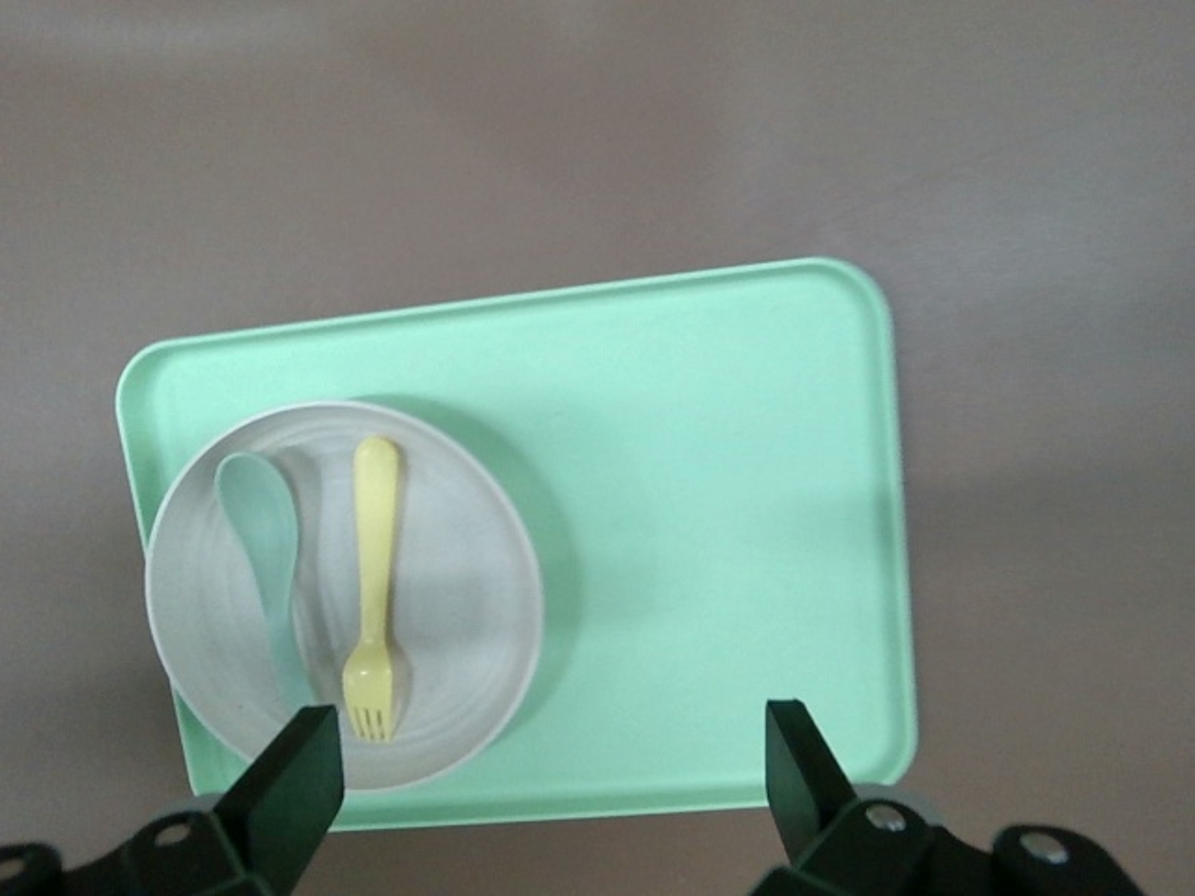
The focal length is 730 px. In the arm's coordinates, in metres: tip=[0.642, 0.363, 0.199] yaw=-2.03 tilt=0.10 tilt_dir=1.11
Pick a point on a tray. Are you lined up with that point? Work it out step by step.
Tray: pixel (686, 434)
Where the gripper would land: (618, 525)
Offset right in the image ≈ 0.033 m
Offset up in the image ≈ 0.045 m
Image right, in the arm's axes = (cos(yaw), sin(yaw)) = (cos(-2.03), sin(-2.03)) = (-0.443, -0.896)
Image up, in the arm's axes = (-sin(yaw), cos(yaw)) = (0.896, -0.443)
Move = offset right × image right + offset up × image up = 0.033 × (-0.443, -0.896) + 0.045 × (0.896, -0.443) = (0.026, -0.050) m
Goal = tip + move = (0.642, 0.363) + (0.026, -0.050) = (0.668, 0.313) m
Length of the move = √(0.026² + (-0.050)²) = 0.056 m
Lined up (within 0.02 m)? 0.056 ≥ 0.02, so no
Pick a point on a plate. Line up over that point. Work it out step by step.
Plate: pixel (467, 616)
Where the gripper would land: (618, 525)
Offset right in the image ≈ -0.076 m
Offset up in the image ≈ -0.047 m
Image right, in the arm's axes = (cos(yaw), sin(yaw)) = (cos(-2.03), sin(-2.03)) = (-0.443, -0.896)
Image up, in the arm's axes = (-sin(yaw), cos(yaw)) = (0.896, -0.443)
Move = offset right × image right + offset up × image up = -0.076 × (-0.443, -0.896) + (-0.047) × (0.896, -0.443) = (-0.008, 0.089) m
Goal = tip + move = (0.642, 0.363) + (-0.008, 0.089) = (0.634, 0.452) m
Length of the move = √((-0.008)² + 0.089²) = 0.089 m
Lined up before the move (within 0.02 m)? 0.089 ≥ 0.02, so no
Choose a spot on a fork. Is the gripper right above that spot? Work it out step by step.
Fork: pixel (376, 676)
Where the gripper would land: (618, 525)
Offset right in the image ≈ -0.122 m
Offset up in the image ≈ -0.076 m
Image right, in the arm's axes = (cos(yaw), sin(yaw)) = (cos(-2.03), sin(-2.03)) = (-0.443, -0.896)
Image up, in the arm's axes = (-sin(yaw), cos(yaw)) = (0.896, -0.443)
Move = offset right × image right + offset up × image up = -0.122 × (-0.443, -0.896) + (-0.076) × (0.896, -0.443) = (-0.014, 0.143) m
Goal = tip + move = (0.642, 0.363) + (-0.014, 0.143) = (0.628, 0.506) m
Length of the move = √((-0.014)² + 0.143²) = 0.144 m
Lined up (within 0.02 m)? 0.144 ≥ 0.02, so no
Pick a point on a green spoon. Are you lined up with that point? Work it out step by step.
Green spoon: pixel (251, 486)
Where the gripper would land: (618, 525)
Offset right in the image ≈ -0.174 m
Offset up in the image ≈ 0.023 m
Image right, in the arm's axes = (cos(yaw), sin(yaw)) = (cos(-2.03), sin(-2.03)) = (-0.443, -0.896)
Image up, in the arm's axes = (-sin(yaw), cos(yaw)) = (0.896, -0.443)
Move = offset right × image right + offset up × image up = -0.174 × (-0.443, -0.896) + 0.023 × (0.896, -0.443) = (0.098, 0.146) m
Goal = tip + move = (0.642, 0.363) + (0.098, 0.146) = (0.740, 0.509) m
Length of the move = √(0.098² + 0.146²) = 0.176 m
Lined up (within 0.02 m)? 0.176 ≥ 0.02, so no
